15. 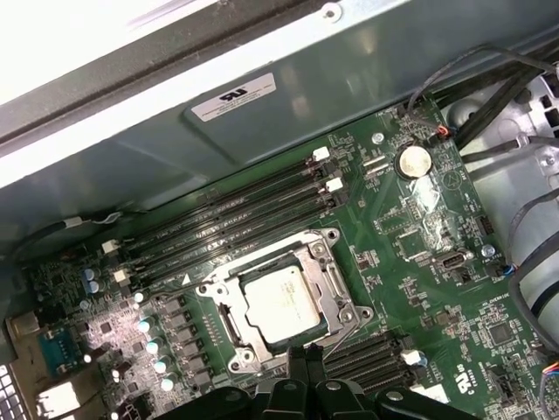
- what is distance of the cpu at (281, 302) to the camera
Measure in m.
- 0.22 m.
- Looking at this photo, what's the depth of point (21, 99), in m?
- 0.08 m.
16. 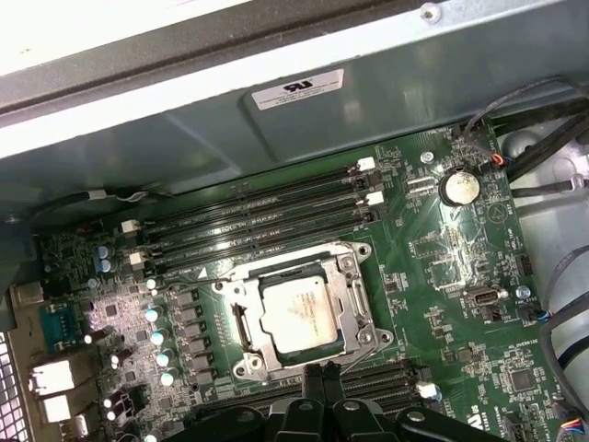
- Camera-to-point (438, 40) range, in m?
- 0.11 m.
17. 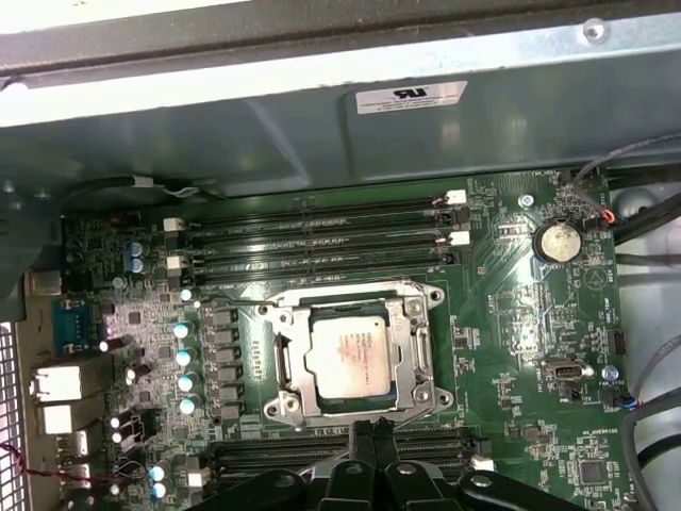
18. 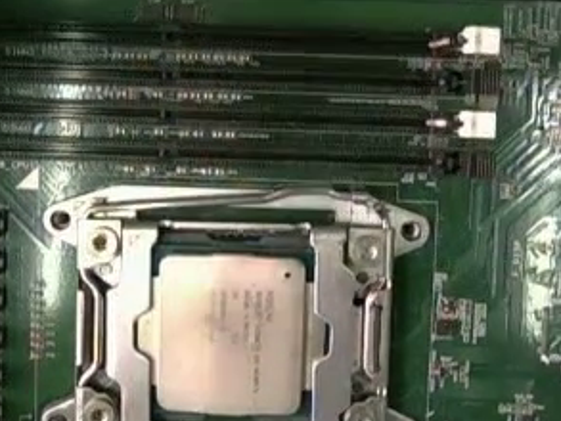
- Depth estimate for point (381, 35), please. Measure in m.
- 0.20 m.
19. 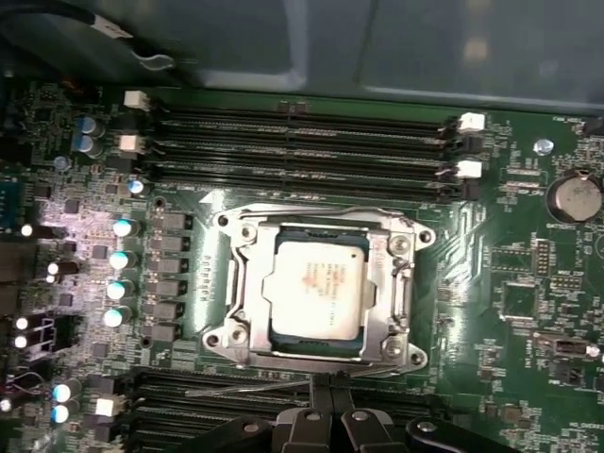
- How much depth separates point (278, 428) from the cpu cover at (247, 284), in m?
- 0.07 m.
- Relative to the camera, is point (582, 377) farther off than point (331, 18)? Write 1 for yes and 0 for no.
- 1
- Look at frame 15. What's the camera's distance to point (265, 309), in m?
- 0.22 m.
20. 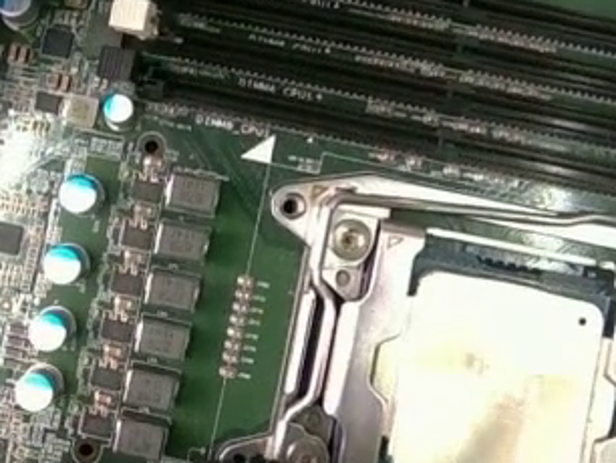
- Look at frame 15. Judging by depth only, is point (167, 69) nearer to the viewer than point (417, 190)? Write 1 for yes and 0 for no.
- 1
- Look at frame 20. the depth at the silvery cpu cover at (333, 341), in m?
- 0.17 m.
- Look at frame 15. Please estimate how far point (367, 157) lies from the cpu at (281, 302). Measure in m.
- 0.11 m.
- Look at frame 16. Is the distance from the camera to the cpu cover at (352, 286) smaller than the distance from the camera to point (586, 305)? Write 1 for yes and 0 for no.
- 0
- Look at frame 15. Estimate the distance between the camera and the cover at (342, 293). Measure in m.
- 0.22 m.
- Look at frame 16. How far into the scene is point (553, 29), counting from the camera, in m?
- 0.12 m.
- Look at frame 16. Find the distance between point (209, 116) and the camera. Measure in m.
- 0.12 m.
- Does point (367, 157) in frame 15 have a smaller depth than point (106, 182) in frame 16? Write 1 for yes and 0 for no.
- 0
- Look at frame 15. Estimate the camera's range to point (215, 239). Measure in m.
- 0.23 m.
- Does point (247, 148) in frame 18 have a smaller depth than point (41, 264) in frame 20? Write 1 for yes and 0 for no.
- 0
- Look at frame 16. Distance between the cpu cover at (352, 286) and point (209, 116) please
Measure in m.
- 0.14 m.
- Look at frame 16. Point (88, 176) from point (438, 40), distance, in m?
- 0.15 m.
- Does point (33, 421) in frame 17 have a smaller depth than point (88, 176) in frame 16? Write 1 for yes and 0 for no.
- 0
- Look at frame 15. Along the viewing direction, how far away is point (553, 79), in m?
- 0.21 m.
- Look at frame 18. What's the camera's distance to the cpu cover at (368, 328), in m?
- 0.20 m.
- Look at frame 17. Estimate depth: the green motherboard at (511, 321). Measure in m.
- 0.22 m.
